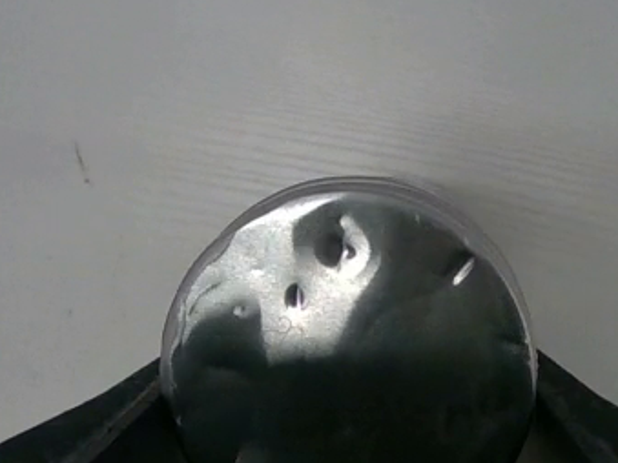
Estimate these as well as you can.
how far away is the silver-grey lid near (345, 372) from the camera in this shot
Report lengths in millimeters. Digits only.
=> 103
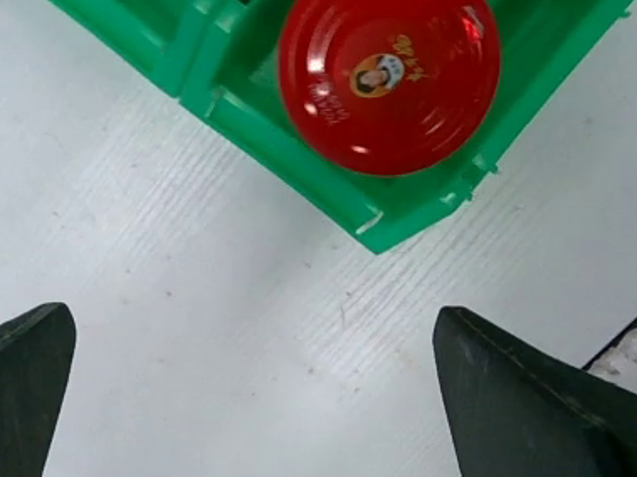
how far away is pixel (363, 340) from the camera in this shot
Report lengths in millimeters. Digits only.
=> 359
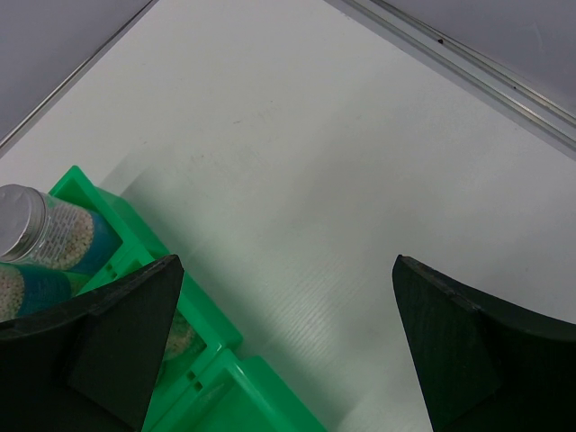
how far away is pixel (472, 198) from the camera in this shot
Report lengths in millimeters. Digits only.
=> 321
